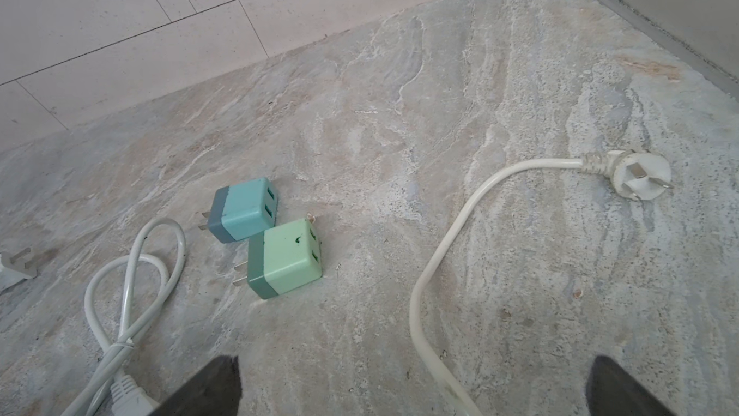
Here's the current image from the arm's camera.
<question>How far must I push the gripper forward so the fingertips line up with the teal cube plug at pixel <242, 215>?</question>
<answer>18.3 centimetres</answer>
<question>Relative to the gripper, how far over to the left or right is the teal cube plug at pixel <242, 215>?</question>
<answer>left: 12.4 centimetres</answer>
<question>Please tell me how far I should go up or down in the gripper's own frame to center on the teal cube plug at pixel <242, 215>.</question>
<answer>down: 7.4 centimetres</answer>
